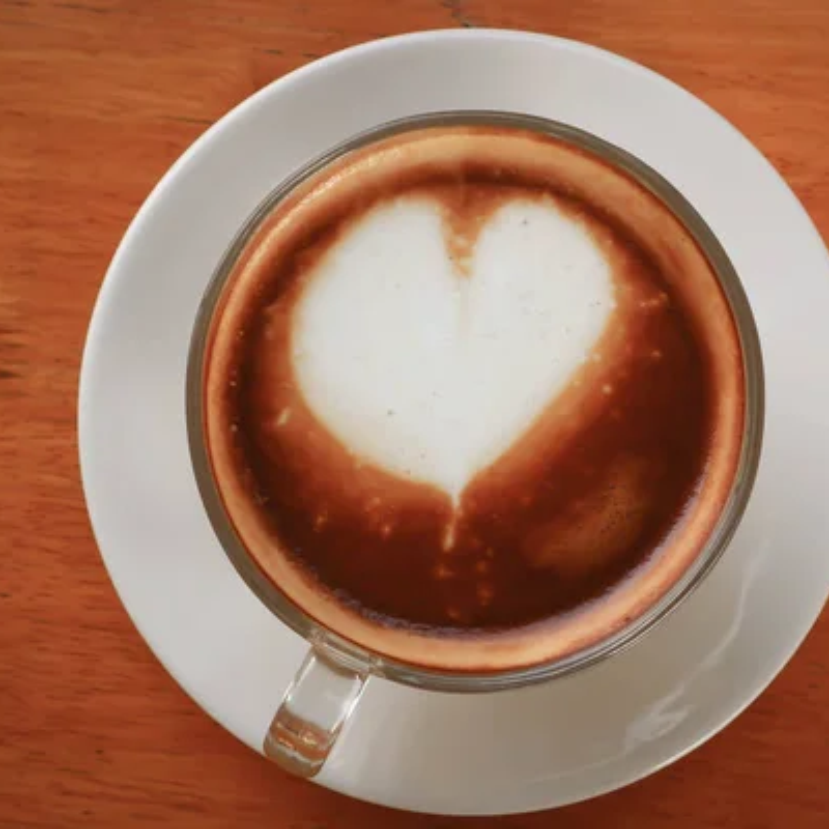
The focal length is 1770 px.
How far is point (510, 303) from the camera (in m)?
0.30
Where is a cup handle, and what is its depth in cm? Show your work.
Pixel: (316, 709)
Edge pixels: (284, 769), (342, 655)
Span in pixels = √((342 - 284)² + (769 - 655)²) = 128 px
True span ≈ 2.2 cm
Depth = focal length · true span / span in pixels = 1770 · 2.2 / 128 = 30.4 cm
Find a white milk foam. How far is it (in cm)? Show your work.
Pixel: (446, 334)
Edge pixels: (305, 401), (604, 255)
Span in pixels = √((604 - 305)² + (401 - 255)²) = 333 px
True span ≈ 5.7 cm
Depth = focal length · true span / span in pixels = 1770 · 5.7 / 333 = 30.3 cm
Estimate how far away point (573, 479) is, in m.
0.31
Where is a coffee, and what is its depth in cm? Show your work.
Pixel: (473, 398)
Edge pixels: (365, 146), (581, 647)
Span in pixels = √((581 - 365)² + (647 - 146)²) = 546 px
True span ≈ 9.5 cm
Depth = focal length · true span / span in pixels = 1770 · 9.5 / 546 = 30.8 cm
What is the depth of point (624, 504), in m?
0.31
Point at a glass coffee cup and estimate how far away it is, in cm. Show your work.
Pixel: (342, 647)
Edge pixels: (268, 753), (647, 168)
Span in pixels = √((647 - 268)² + (753 - 168)²) = 697 px
True span ≈ 12.0 cm
Depth = focal length · true span / span in pixels = 1770 · 12.0 / 697 = 30.5 cm
